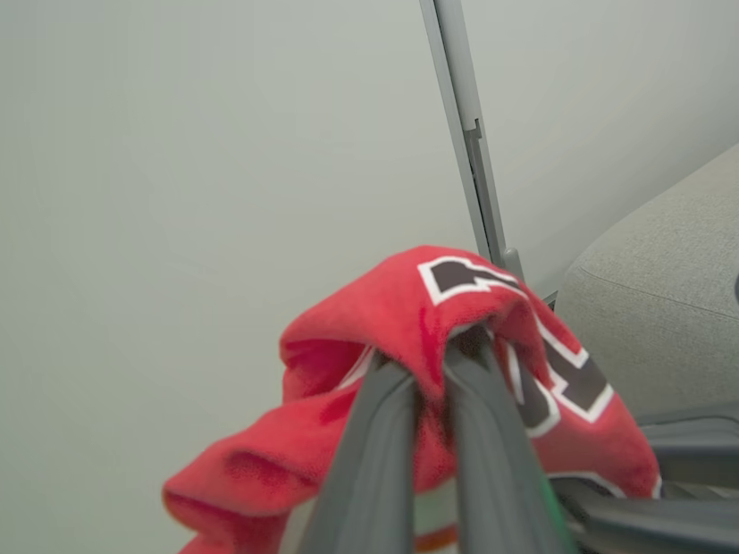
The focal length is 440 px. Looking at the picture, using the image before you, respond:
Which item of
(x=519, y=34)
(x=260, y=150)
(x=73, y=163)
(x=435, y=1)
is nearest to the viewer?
(x=73, y=163)

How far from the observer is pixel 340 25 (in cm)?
58.9

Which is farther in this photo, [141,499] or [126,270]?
[141,499]

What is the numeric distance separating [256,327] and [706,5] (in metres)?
1.273

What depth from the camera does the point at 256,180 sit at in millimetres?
590

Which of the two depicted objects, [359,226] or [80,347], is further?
[359,226]

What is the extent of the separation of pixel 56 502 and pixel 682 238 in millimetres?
808

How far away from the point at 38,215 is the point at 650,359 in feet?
2.176

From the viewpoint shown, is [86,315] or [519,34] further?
[519,34]

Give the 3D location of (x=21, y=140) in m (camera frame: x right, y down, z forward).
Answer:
(-0.341, -0.135, 0.478)

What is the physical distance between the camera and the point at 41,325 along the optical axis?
524mm

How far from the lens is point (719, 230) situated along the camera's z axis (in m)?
0.435

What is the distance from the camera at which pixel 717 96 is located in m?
1.058

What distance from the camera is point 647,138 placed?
95.8 centimetres

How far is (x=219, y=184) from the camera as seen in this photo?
1.873 feet

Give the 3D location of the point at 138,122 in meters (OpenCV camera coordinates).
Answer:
(-0.250, -0.169, 0.519)

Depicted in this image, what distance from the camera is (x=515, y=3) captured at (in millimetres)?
697

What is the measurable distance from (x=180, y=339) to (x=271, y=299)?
0.389ft

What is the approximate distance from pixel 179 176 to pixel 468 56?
1.539 ft

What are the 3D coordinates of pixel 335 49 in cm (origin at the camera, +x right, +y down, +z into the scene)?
(-4.4, -30.5, 59.4)

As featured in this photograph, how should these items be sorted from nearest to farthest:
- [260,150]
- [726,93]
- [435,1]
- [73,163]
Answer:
[73,163] → [260,150] → [435,1] → [726,93]

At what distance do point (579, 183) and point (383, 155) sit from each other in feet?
1.596

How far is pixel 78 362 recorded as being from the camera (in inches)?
21.58
